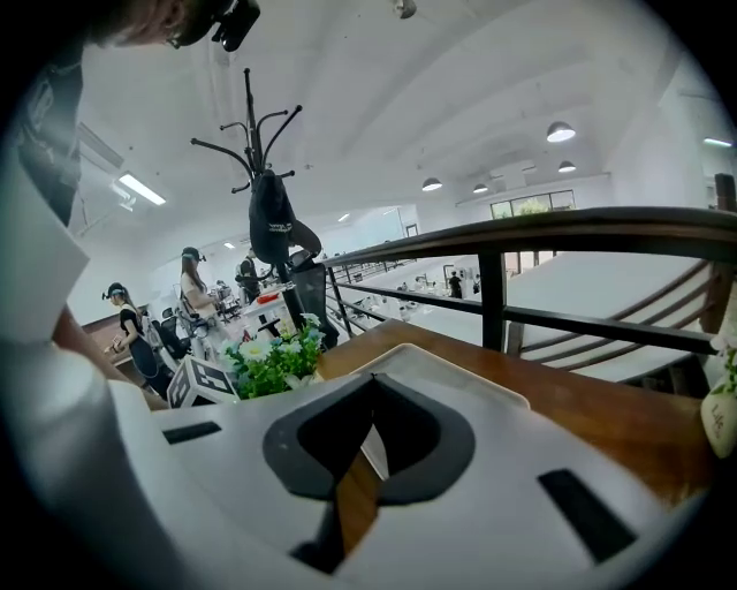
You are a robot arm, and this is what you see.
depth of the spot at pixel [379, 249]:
0.76 m
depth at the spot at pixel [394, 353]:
0.42 m
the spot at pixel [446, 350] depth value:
0.39 m
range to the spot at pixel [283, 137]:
2.37 m
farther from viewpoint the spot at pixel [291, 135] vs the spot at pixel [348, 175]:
the spot at pixel [348, 175]
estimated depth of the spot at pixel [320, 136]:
2.63 m
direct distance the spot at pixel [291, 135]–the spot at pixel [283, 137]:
0.16 m
